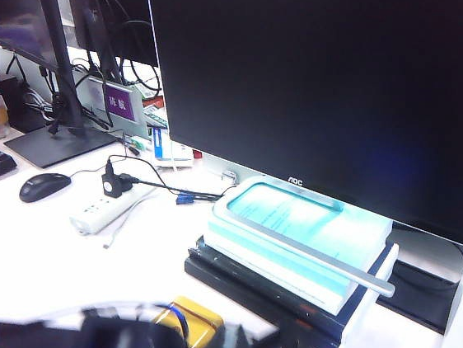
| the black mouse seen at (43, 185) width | 2 in |
